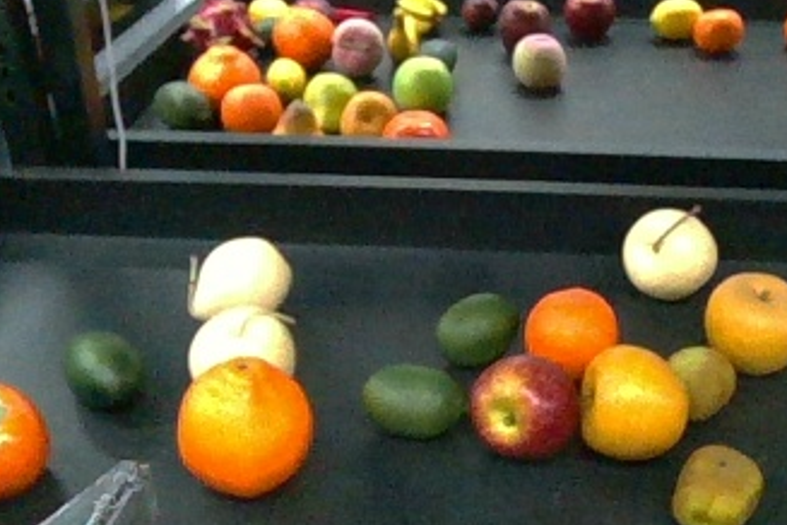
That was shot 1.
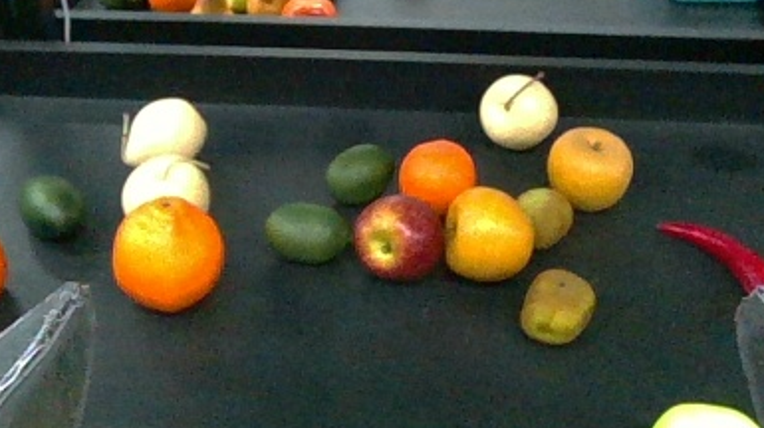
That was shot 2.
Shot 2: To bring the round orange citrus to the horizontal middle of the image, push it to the right.
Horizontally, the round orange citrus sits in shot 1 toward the left.
